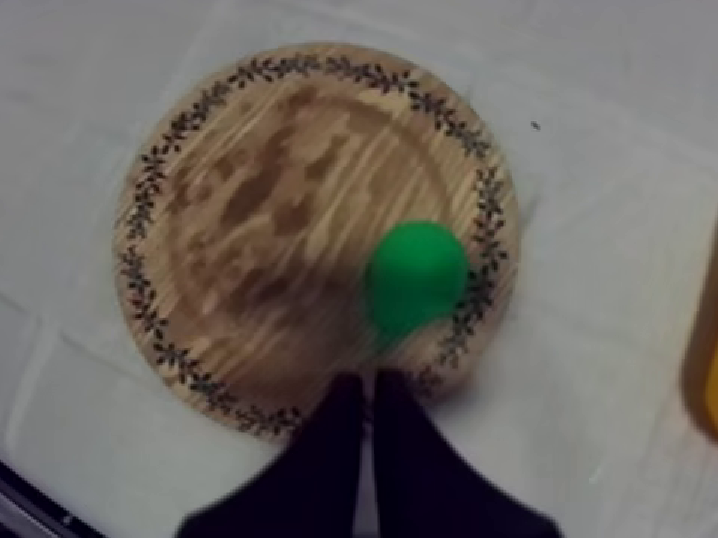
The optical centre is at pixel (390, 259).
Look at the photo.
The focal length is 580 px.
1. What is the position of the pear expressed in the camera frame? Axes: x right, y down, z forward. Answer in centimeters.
(1.4, 1.0, 35.9)
